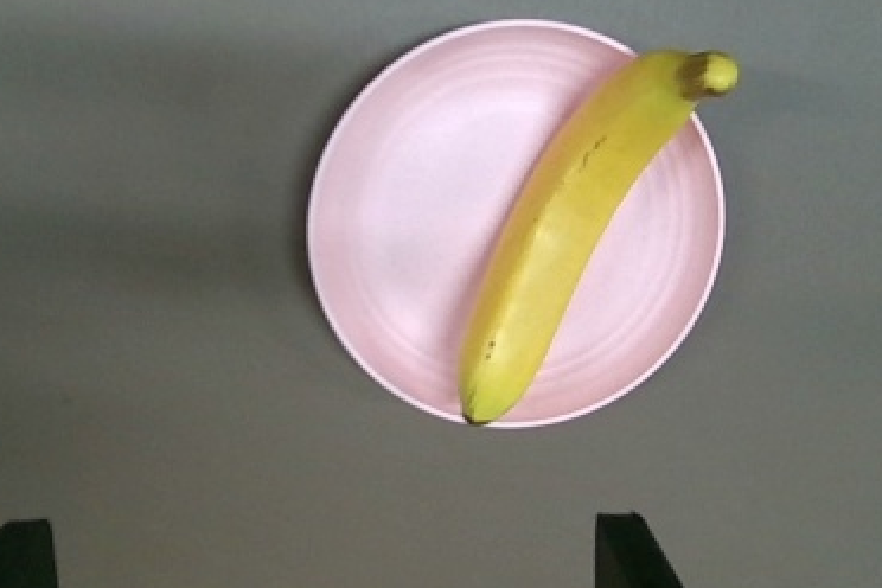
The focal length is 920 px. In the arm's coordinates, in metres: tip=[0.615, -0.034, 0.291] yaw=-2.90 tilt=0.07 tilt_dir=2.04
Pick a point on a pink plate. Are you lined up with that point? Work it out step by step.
Pink plate: pixel (432, 150)
Where the gripper would land: (349, 219)
Error right in the image: about 0.040 m
Error up in the image: about 0.031 m
Image right, in the arm's axes = (cos(yaw), sin(yaw)) = (cos(-2.90), sin(-2.90)) = (-0.971, -0.239)
Image up, in the arm's axes = (-sin(yaw), cos(yaw)) = (0.239, -0.971)
Move = error right * image right + error up * image up = 0.040 * (-0.971, -0.239) + 0.031 * (0.239, -0.971) = (-0.031, -0.040) m
Target = tip + move = (0.615, -0.034) + (-0.031, -0.040) = (0.584, -0.074) m
Distance to move = sqrt((-0.031)^2 + (-0.040)^2) = 0.051 m
Lined up (within 0.02 m)? 0.051 >= 0.02, so no
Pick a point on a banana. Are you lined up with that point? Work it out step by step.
Banana: pixel (601, 150)
Where the gripper would land: (349, 219)
Error right in the image: about 0.110 m
Error up in the image: about 0.036 m
Image right, in the arm's axes = (cos(yaw), sin(yaw)) = (cos(-2.90), sin(-2.90)) = (-0.971, -0.239)
Image up, in the arm's axes = (-sin(yaw), cos(yaw)) = (0.239, -0.971)
Move = error right * image right + error up * image up = 0.110 * (-0.971, -0.239) + 0.036 * (0.239, -0.971) = (-0.098, -0.061) m
Target = tip + move = (0.615, -0.034) + (-0.098, -0.061) = (0.517, -0.095) m
Distance to move = sqrt((-0.098)^2 + (-0.061)^2) = 0.115 m
Lined up (within 0.02 m)? 0.115 >= 0.02, so no
